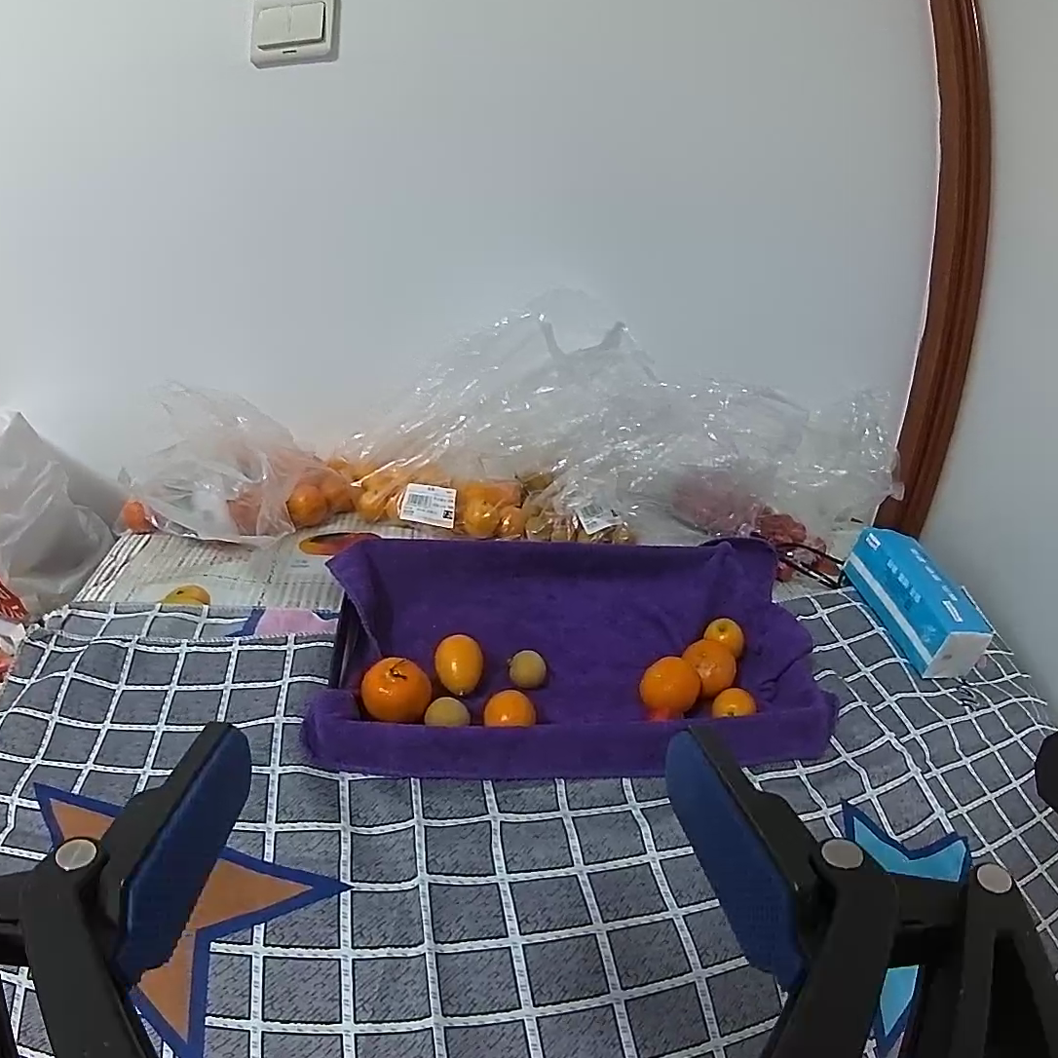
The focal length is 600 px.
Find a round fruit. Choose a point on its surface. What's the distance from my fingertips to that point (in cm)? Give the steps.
Where the fingertips would meet: at (458, 726), depth ≈ 13.1 cm
Round fruit: at (396, 691), depth ≈ 35.2 cm
Forward = object depth − fingertip depth = 35.2 − 13.1 = 22.1 cm
Right of the fingertips ≈ -3.8 cm
Down from the fingertips ≈ 3.7 cm
Total distance = √(forward² + right² + down²) = √(22.1² + (-3.8)² + 3.7²) = 22.7 cm
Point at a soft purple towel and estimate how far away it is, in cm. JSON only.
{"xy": [601, 612], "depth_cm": 47.8}
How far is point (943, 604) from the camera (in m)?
0.395
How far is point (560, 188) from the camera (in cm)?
50.5
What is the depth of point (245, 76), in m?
0.420
